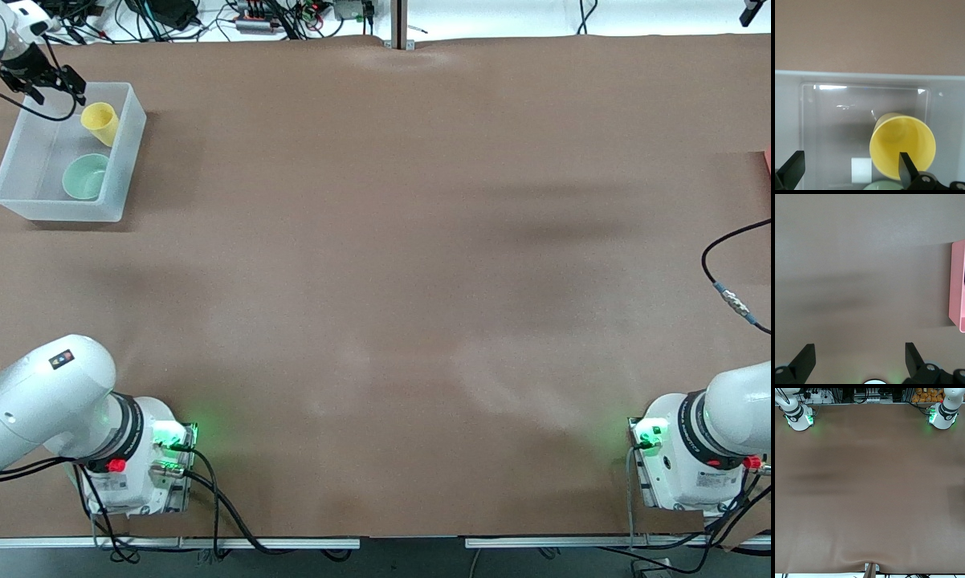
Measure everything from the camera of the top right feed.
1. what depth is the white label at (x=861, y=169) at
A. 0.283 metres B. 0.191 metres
A
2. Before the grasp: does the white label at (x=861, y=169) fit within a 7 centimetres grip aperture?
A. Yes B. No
A
